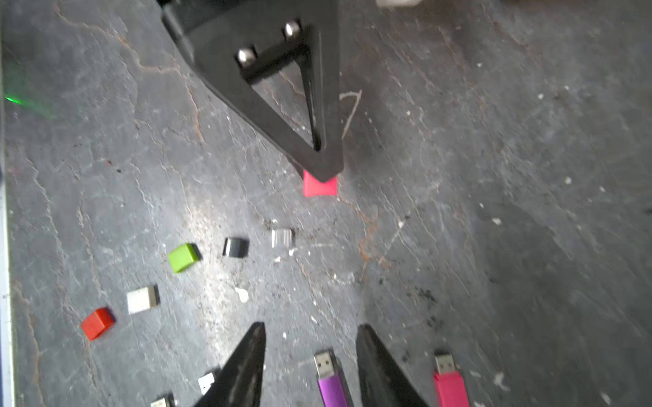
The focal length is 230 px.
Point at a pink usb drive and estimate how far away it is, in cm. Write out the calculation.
Location: (452, 385)
Endpoints: (435, 384), (462, 378)
Apparent span = √((462 - 435)² + (384 - 378)²) = 28 px
True span ≈ 2.1 cm
Distance = focal length · true span / apparent span = 230 · 2.1 / 28 = 17.2 cm
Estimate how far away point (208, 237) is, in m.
0.195
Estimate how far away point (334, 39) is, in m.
0.098
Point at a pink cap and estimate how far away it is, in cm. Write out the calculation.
Location: (320, 187)
Endpoints: (303, 183), (337, 184)
Apparent span = √((337 - 303)² + (184 - 183)²) = 34 px
True span ≈ 1.9 cm
Distance = focal length · true span / apparent span = 230 · 1.9 / 34 = 12.9 cm
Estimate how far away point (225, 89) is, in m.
0.091
